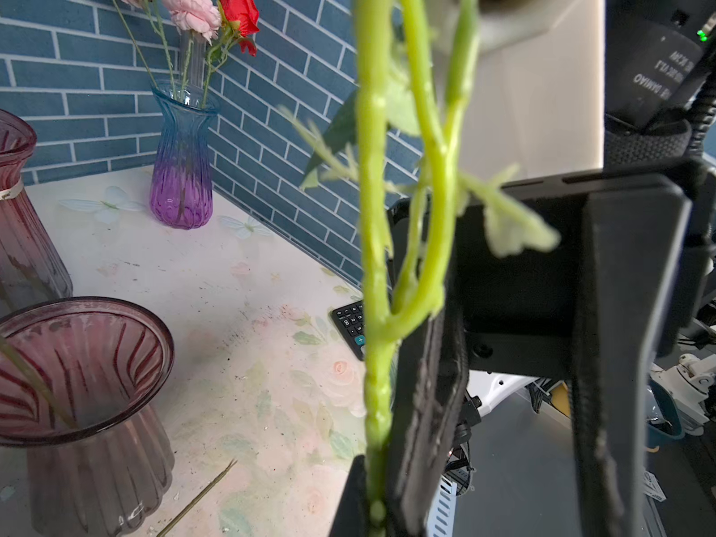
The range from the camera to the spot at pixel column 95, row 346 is 0.225 metres.
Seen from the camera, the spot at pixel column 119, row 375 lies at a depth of 0.229 metres.
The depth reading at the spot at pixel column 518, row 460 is 0.527 metres.
